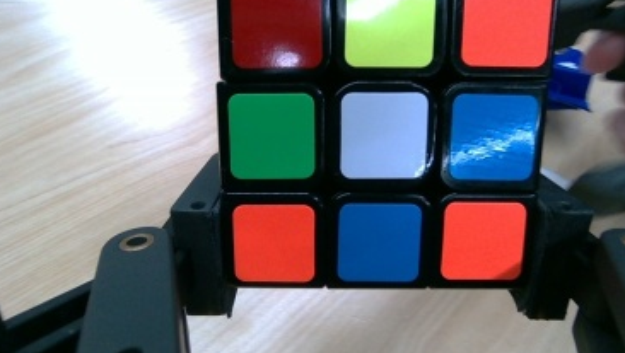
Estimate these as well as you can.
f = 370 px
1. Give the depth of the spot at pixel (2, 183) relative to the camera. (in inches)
About 8.9 in.
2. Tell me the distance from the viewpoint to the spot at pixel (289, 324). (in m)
About 0.184 m.
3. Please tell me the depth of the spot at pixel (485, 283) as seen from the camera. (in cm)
About 7.4 cm.
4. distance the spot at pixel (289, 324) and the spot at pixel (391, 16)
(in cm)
About 15.9 cm.
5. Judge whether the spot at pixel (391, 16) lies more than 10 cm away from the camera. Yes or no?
No.
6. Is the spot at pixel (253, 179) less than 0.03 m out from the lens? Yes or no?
No.
